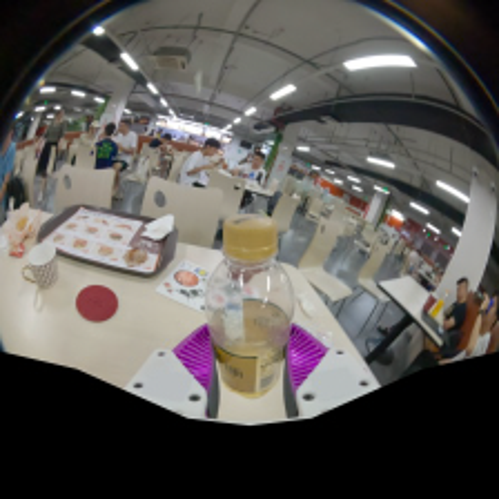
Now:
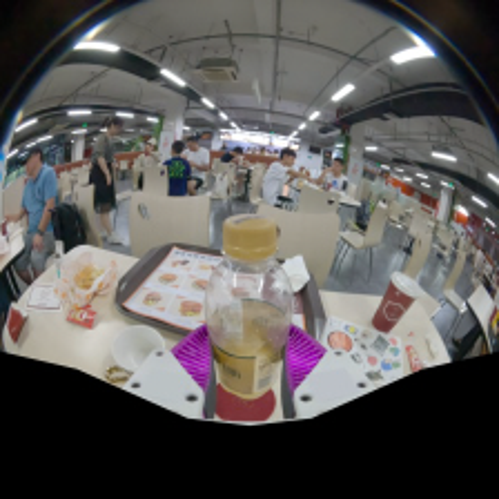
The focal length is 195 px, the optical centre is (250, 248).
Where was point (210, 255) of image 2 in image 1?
[104, 213]
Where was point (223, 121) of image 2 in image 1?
[163, 108]
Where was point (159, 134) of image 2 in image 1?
[100, 115]
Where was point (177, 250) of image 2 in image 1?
[82, 209]
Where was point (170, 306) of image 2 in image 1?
[68, 242]
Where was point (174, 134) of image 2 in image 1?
[114, 116]
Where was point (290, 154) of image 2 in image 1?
[213, 145]
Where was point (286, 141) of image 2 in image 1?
[218, 133]
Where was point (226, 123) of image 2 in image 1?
[164, 110]
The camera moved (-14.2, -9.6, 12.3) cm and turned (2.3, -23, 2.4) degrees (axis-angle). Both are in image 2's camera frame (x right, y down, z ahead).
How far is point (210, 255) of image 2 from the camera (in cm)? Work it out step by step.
Same point in image 1: (104, 213)
Lens distortion: too large to triangulate
Estimated depth ≈ 53.6 cm
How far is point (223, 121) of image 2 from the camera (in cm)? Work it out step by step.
Same point in image 1: (163, 108)
Lens distortion: too large to triangulate
Estimated depth ≈ 658.3 cm
